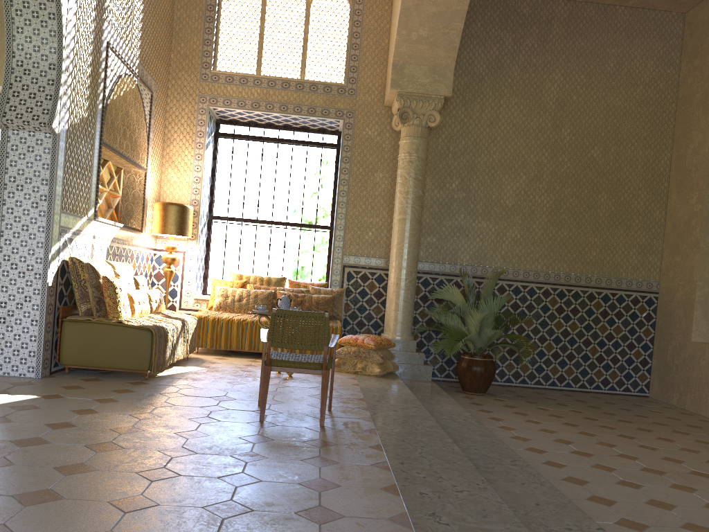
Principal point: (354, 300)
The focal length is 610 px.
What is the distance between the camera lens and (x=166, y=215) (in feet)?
38.1

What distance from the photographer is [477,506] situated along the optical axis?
14.6 feet

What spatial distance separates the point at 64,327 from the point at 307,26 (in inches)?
329

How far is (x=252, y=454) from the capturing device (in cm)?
527

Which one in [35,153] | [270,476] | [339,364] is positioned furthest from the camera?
[339,364]

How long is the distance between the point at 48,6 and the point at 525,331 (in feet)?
33.8

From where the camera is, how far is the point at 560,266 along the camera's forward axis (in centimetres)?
1323

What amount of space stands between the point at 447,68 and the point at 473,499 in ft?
31.0

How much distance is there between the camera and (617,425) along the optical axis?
9883mm

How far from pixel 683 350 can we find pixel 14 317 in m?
11.8

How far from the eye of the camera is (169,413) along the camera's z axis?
6526 mm

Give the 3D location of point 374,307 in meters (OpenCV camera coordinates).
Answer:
(0.42, 0.16, 13.03)

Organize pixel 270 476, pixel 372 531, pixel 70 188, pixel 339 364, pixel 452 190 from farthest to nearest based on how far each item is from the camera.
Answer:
pixel 452 190, pixel 339 364, pixel 70 188, pixel 270 476, pixel 372 531

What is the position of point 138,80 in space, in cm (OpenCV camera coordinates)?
(-379, -386, 1078)

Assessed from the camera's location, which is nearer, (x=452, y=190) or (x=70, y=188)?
(x=70, y=188)

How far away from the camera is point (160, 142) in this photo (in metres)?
12.4

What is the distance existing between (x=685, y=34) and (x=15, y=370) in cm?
1424

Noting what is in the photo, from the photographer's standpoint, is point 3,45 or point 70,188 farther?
point 3,45

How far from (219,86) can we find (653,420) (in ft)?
34.6

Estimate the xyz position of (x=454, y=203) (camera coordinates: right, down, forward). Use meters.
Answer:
(2.13, -2.07, 13.07)

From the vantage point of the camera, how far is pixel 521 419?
973 centimetres

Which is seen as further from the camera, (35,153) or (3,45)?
(3,45)

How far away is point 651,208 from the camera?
13.3 metres
